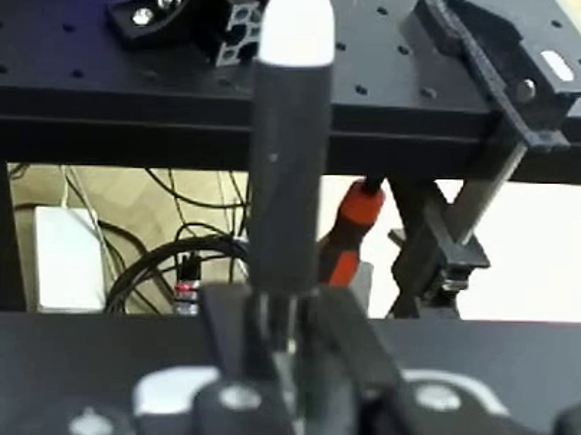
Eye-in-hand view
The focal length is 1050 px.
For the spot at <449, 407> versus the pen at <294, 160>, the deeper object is the pen at <294, 160>.
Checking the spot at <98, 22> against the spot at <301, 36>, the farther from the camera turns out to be the spot at <98, 22>.
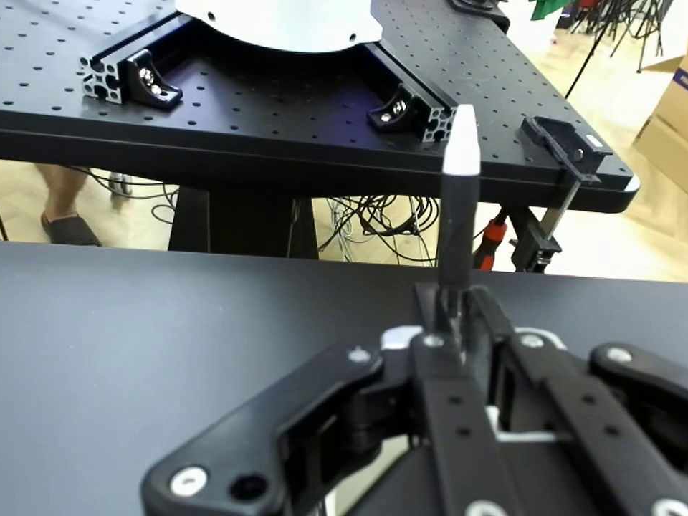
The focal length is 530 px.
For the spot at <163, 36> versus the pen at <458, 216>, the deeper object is the spot at <163, 36>.
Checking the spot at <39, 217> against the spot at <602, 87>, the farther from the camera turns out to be the spot at <602, 87>.
